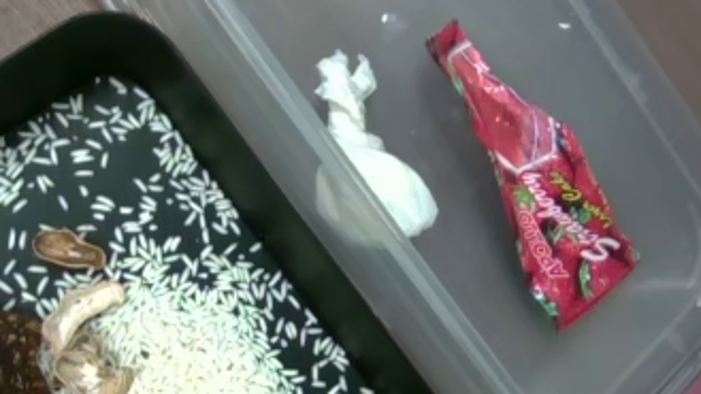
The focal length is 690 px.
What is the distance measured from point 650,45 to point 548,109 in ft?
0.18

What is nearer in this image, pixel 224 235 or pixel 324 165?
pixel 324 165

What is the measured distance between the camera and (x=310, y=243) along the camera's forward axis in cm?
25.2

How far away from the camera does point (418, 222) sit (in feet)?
0.85

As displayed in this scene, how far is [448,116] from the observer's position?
0.990 ft

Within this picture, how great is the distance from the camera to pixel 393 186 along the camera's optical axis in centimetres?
25.5

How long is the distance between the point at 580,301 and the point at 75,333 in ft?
0.66

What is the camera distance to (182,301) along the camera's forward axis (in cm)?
26.0

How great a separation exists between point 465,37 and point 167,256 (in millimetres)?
150

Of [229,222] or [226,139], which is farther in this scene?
[229,222]

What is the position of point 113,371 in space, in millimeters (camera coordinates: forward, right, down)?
(248, -87, 64)

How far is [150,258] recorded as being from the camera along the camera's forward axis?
25.8 centimetres

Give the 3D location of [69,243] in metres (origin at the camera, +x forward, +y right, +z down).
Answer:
(0.249, -0.103, 0.017)

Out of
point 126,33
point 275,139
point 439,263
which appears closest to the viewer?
point 275,139

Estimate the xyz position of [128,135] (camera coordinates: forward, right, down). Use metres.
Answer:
(0.261, -0.084, -0.023)

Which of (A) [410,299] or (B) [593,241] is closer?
(A) [410,299]

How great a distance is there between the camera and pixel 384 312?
245 millimetres

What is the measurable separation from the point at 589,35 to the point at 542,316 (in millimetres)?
132

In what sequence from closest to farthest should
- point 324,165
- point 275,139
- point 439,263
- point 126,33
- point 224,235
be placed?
1. point 324,165
2. point 275,139
3. point 126,33
4. point 224,235
5. point 439,263

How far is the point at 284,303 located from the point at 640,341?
16.8cm

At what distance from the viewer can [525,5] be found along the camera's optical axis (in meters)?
0.32

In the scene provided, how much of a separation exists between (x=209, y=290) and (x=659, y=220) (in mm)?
211

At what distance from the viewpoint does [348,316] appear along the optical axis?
10.43 inches
